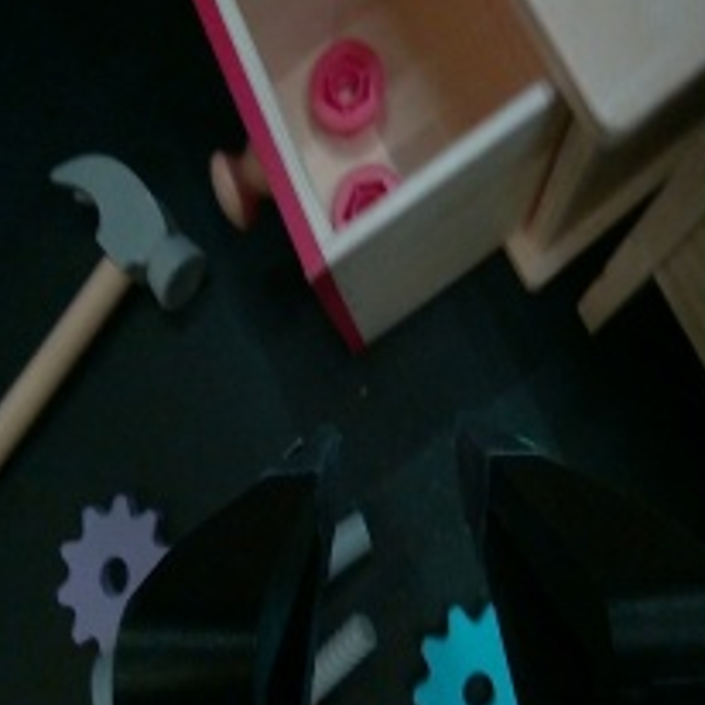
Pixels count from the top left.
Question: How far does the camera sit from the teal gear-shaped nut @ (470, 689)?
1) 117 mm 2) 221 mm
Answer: 2) 221 mm

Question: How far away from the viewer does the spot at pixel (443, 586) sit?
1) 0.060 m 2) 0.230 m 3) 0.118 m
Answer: 2) 0.230 m

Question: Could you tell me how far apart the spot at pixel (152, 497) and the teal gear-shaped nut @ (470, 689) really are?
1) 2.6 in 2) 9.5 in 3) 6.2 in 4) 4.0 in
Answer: 3) 6.2 in

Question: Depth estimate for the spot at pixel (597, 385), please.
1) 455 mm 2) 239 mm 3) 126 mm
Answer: 2) 239 mm

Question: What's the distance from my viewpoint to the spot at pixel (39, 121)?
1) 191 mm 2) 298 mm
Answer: 2) 298 mm

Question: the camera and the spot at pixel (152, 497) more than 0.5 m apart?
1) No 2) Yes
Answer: 1) No

